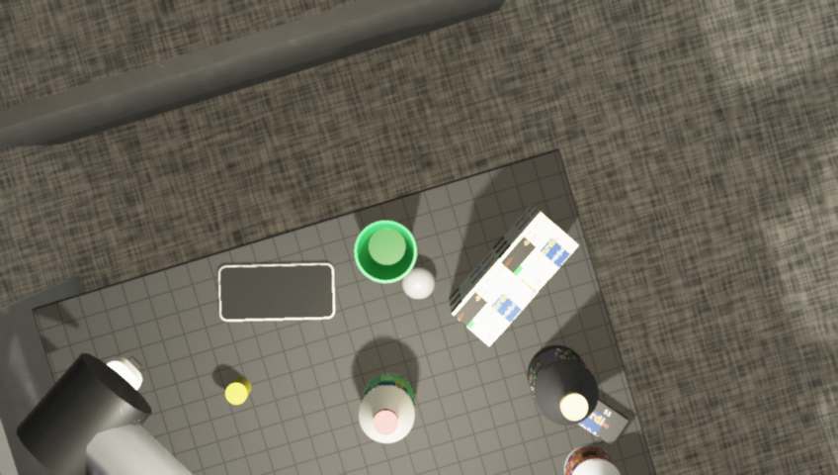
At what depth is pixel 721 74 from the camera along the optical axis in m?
3.18

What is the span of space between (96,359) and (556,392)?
0.54 m

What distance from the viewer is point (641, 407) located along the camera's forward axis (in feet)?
10.54

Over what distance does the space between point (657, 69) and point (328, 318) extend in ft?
2.88

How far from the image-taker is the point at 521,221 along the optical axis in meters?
2.49

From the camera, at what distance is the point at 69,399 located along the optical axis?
2.14 metres

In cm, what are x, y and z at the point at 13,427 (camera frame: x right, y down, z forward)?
(-50.5, 23.7, 248.2)

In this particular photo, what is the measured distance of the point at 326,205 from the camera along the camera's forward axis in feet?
10.48

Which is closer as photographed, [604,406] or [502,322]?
[502,322]

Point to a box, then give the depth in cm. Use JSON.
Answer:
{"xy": [605, 423], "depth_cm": 254.7}

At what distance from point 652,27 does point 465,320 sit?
986mm

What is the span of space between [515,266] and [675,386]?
937 millimetres

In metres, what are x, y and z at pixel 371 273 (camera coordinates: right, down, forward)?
(-0.059, 0.045, 2.468)

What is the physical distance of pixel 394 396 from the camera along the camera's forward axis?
241.3 cm

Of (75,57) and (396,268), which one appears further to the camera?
(75,57)

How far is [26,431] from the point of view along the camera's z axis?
84.73 inches

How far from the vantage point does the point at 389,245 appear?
255.9 centimetres

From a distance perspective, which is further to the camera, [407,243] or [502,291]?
[407,243]
